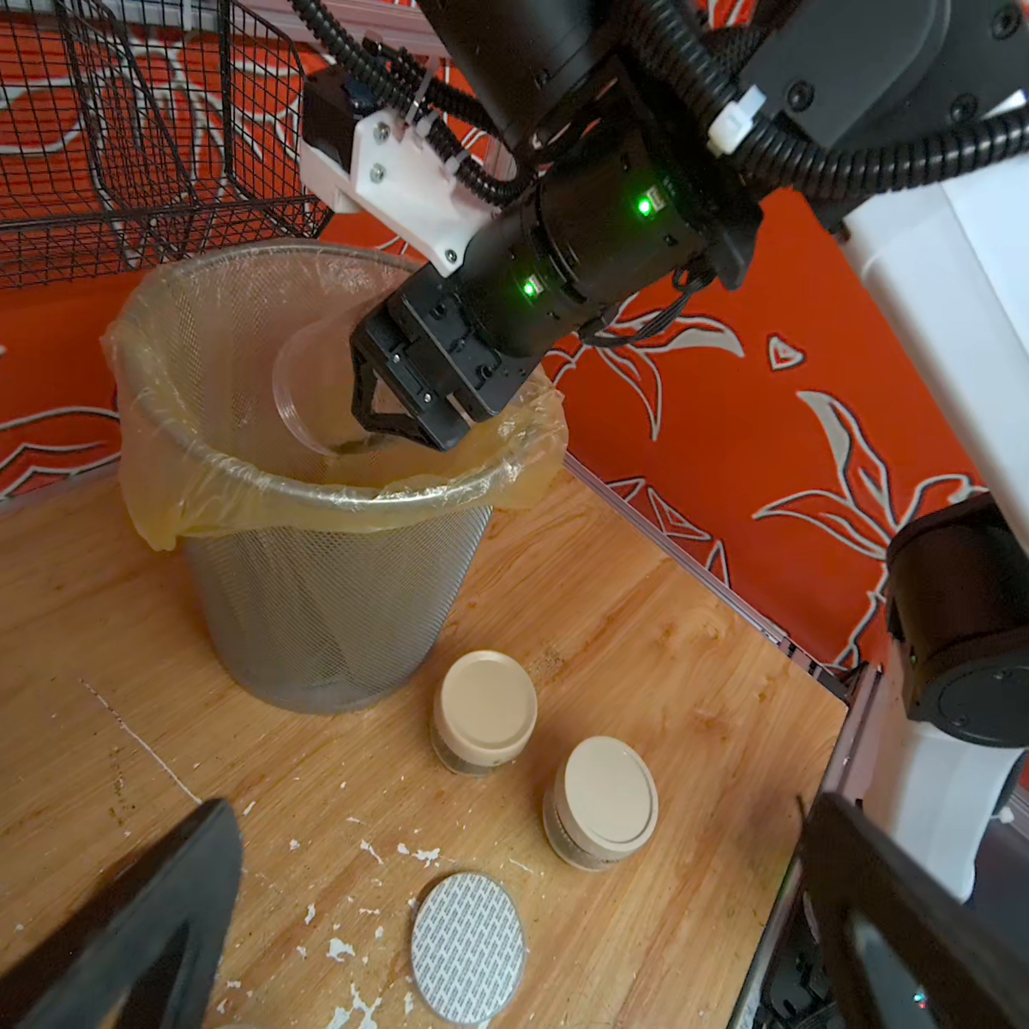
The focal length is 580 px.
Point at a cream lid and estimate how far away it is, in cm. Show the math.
Location: (486, 695)
Edges: (440, 689), (532, 728)
Apparent size = sqrt((532 - 440)^2 + (728 - 689)^2) = 100 px
Physical size ≈ 7.9 cm
Depth = focal length * physical size / apparent size = 580 * 7.9 / 100 = 45.8 cm
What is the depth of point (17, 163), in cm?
41.6
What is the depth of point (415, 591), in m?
0.41
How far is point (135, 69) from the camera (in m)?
0.43
